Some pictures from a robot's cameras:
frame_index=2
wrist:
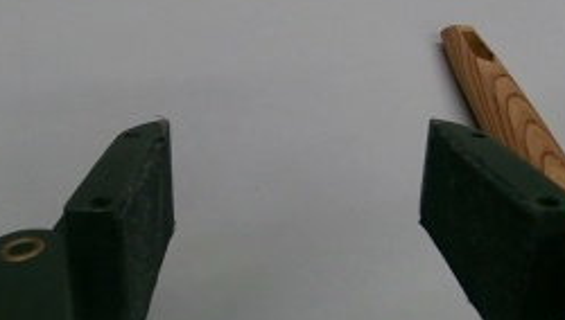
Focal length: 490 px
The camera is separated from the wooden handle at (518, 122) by 17.9 cm.
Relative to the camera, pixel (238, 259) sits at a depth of 14.6 cm.
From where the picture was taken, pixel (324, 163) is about 17.4 cm away.
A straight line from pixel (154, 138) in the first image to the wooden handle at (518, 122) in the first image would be 14.0 cm long.
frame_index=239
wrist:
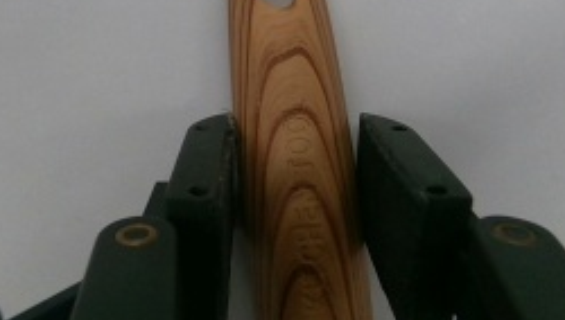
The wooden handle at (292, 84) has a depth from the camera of 8.9 cm.
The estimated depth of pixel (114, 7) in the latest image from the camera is 10.6 cm.
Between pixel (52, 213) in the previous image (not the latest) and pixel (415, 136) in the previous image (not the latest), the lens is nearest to pixel (52, 213) in the previous image (not the latest).
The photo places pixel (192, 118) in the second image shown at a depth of 10.7 cm.
